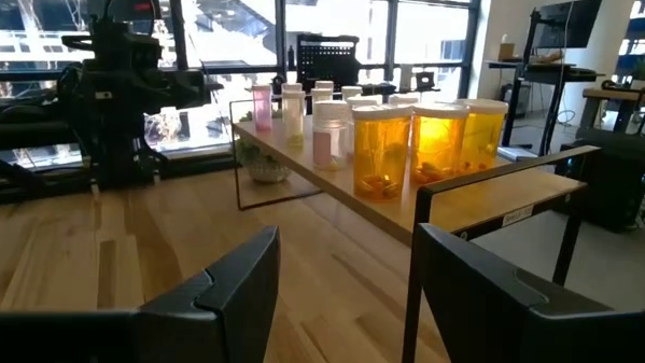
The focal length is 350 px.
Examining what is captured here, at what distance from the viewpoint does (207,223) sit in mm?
535

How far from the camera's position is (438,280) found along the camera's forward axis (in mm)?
89

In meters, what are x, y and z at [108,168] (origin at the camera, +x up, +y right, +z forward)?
(0.025, -0.409, 0.655)

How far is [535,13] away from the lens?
111.75 inches

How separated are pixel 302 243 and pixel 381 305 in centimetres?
15.2

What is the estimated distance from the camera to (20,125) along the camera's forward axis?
880 mm

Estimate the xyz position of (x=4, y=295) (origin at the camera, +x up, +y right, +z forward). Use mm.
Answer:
(-124, -346, 373)

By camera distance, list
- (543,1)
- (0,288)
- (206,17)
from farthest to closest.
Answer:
(543,1) > (206,17) > (0,288)

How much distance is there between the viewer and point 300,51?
237.0cm

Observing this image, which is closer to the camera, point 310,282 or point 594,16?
point 310,282

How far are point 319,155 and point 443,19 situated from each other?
4971 millimetres

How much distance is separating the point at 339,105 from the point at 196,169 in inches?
20.19

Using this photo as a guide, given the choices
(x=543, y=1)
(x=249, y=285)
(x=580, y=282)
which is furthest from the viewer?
(x=543, y=1)

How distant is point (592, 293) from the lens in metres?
1.658

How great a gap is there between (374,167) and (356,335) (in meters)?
0.173

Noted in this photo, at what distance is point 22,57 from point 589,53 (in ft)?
16.336

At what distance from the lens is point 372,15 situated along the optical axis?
13.637ft

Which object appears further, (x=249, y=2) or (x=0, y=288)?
(x=249, y=2)

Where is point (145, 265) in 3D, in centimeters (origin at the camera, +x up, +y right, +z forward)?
(-10.5, -22.0, 43.1)

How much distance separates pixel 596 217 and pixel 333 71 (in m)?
2.083

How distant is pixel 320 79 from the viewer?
252.4cm

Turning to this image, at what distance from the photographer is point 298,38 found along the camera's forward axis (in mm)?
2337
